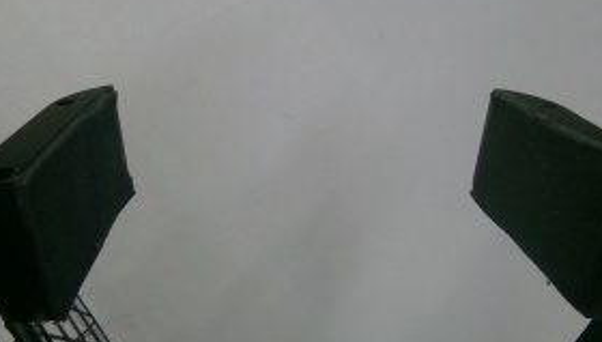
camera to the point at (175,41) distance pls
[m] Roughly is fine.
0.21 m
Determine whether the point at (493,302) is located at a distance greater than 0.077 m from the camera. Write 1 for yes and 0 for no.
1
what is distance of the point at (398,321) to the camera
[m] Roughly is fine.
0.17 m
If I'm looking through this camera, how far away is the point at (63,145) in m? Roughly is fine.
0.08 m
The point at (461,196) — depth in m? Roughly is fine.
0.19 m
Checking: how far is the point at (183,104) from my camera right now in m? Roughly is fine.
0.20 m
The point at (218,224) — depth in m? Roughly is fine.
0.18 m
